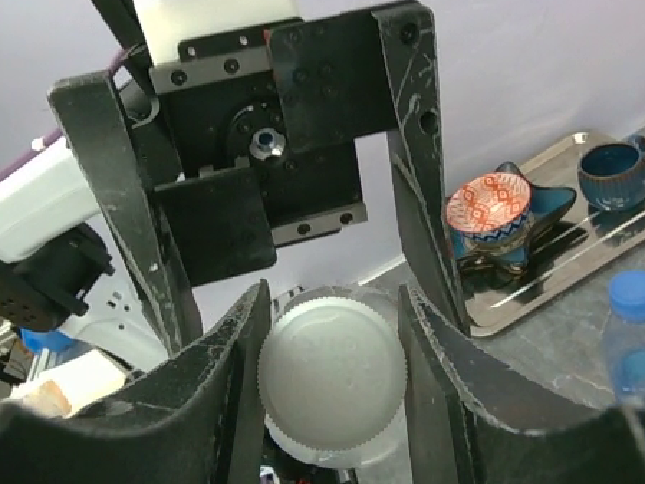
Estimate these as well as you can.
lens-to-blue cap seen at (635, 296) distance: 37.1 cm.
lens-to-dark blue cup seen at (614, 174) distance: 72.2 cm.
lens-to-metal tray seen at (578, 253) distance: 70.2 cm.
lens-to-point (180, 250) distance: 23.8 cm.
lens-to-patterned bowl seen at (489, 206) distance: 76.1 cm.
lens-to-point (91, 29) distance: 66.4 cm.
